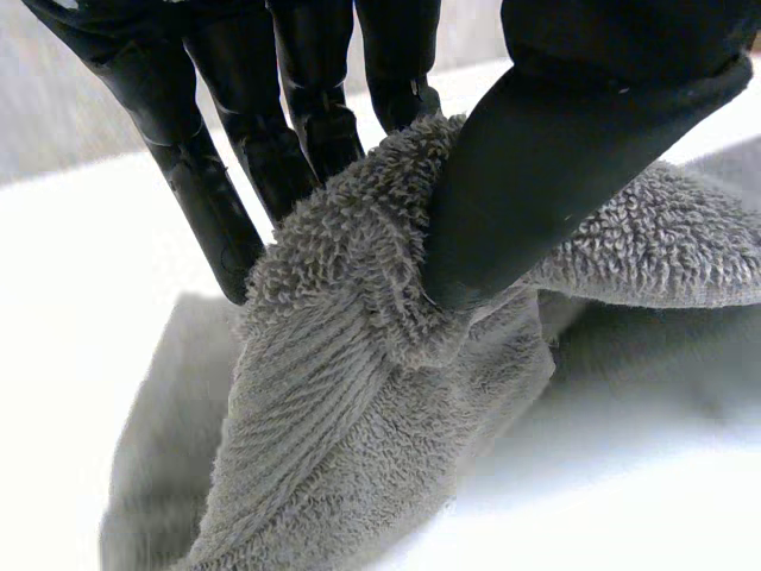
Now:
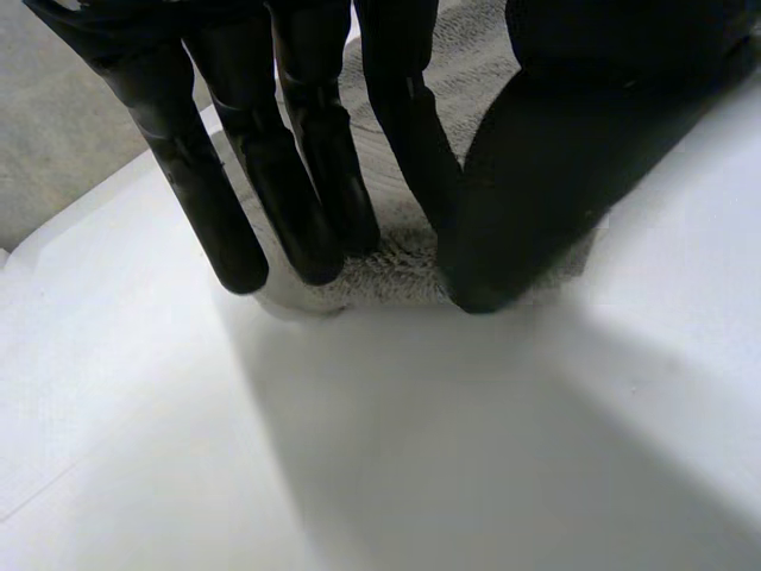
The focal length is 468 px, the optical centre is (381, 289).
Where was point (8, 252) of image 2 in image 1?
out of view
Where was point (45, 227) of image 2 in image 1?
out of view
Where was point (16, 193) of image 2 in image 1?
out of view
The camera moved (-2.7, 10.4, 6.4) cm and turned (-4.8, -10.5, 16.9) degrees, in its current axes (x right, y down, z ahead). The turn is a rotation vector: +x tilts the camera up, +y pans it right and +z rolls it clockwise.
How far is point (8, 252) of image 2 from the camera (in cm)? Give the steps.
Match in image 1: out of view, so can't triangulate
Estimated depth: about 59.3 cm
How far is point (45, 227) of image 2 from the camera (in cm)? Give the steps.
Match in image 1: out of view, so can't triangulate
Estimated depth: about 57.7 cm
